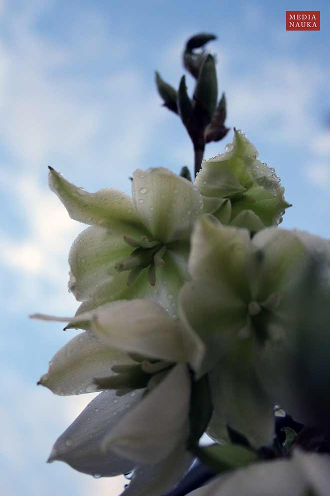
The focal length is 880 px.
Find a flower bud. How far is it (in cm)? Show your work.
Location: (242, 187)
Edge pixels: (217, 156), (272, 224)
Size in pixels = √((272 - 217)² + (224 - 156)²) = 87 px
True size ≈ 3.4 cm
Depth = focal length × true size / size in pixels = 880 × 3.4 / 87 = 34.4 cm
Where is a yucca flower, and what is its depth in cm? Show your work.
Location: (131, 238)
Edge pixels: (73, 292), (190, 182)
Size in pixels = √((190 - 73)² + (292 - 182)²) = 161 px
True size ≈ 6.2 cm
Depth = focal length × true size / size in pixels = 880 × 6.2 / 161 = 33.9 cm
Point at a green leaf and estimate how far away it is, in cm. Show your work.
Location: (199, 410)
Edge pixels: (193, 449), (204, 375)
Size in pixels = √((204 - 193)² + (449 - 375)²) = 75 px
True size ≈ 2.3 cm
Depth = focal length × true size / size in pixels = 880 × 2.3 / 75 = 27.0 cm
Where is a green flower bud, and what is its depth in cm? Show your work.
Location: (207, 87)
Edge pixels: (208, 54), (209, 121)
Size in pixels = √((209 - 208)² + (121 - 54)²) = 67 px
True size ≈ 3.2 cm
Depth = focal length × true size / size in pixels = 880 × 3.2 / 67 = 42.0 cm
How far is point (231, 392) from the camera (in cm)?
28.0
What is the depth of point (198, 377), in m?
0.27
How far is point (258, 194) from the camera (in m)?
0.34
